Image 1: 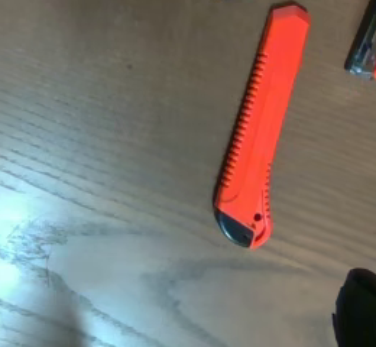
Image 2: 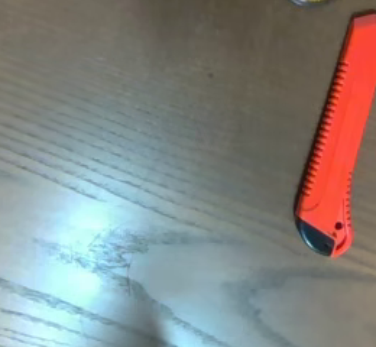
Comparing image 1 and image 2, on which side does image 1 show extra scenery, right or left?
right
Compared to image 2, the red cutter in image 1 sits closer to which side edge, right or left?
left
